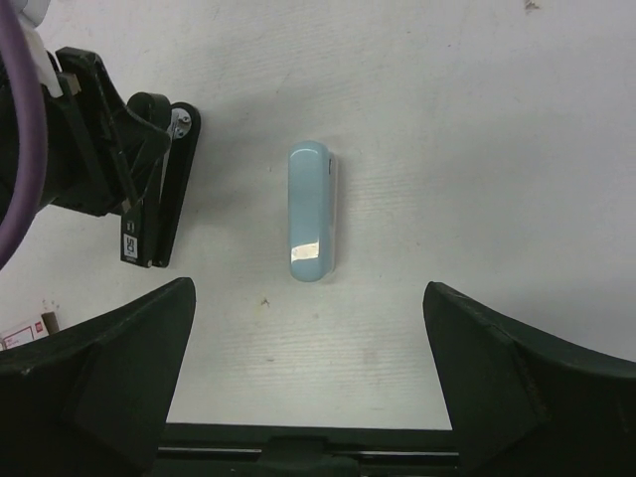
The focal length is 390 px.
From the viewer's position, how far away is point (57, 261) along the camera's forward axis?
400 mm

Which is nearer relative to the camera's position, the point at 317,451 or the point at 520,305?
the point at 520,305

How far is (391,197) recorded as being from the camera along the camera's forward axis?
31.5 centimetres

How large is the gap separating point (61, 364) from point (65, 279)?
0.389 metres

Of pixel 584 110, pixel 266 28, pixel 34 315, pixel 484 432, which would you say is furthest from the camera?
pixel 34 315

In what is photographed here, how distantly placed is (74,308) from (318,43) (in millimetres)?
349

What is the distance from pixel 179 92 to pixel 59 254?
20.8 cm

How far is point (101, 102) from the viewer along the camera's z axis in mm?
215

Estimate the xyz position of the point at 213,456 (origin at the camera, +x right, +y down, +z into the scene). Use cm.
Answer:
(-9.4, 20.1, 35.4)

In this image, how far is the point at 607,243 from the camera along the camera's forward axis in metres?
0.275

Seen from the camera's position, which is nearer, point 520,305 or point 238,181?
point 520,305

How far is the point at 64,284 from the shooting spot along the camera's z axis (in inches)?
15.63

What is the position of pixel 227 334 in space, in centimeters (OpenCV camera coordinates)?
(-8.0, 8.7, 34.9)

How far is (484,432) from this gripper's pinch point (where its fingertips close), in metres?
0.076

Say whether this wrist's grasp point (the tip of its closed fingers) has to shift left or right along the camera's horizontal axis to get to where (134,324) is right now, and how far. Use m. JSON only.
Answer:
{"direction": "left", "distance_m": 0.043}

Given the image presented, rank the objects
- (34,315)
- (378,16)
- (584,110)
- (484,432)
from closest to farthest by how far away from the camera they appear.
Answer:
(484,432) → (584,110) → (378,16) → (34,315)

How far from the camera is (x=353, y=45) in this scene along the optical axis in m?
0.325

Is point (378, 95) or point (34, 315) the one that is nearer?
point (378, 95)

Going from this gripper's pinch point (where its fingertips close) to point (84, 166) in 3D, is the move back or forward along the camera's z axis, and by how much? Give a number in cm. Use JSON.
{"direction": "forward", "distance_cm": 7.4}

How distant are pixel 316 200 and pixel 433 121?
4.53 inches

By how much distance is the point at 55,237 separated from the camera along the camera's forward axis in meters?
0.401

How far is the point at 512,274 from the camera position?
29.1cm

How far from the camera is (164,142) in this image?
306 mm

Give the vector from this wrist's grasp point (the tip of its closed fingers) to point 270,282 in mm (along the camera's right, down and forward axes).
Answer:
(-36, 21, 190)

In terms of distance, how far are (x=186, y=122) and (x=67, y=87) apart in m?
0.154

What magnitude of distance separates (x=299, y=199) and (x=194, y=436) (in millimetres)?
246

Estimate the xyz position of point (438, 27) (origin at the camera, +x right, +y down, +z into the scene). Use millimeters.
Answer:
(97, -166, 307)
